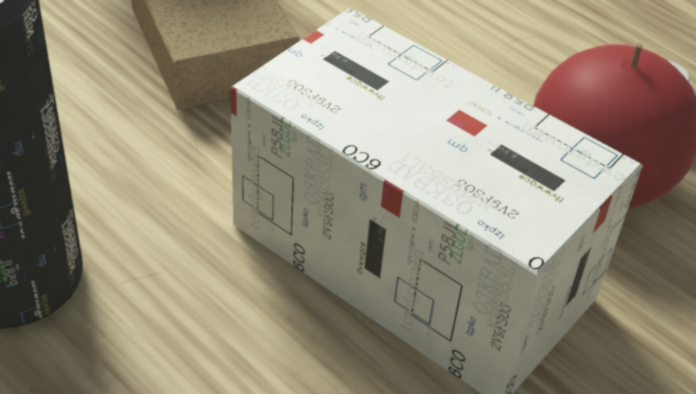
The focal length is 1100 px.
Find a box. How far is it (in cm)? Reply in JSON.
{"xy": [427, 197], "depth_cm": 35.5}
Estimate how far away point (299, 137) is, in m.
0.38
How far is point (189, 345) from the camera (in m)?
0.40
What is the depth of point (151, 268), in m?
0.42
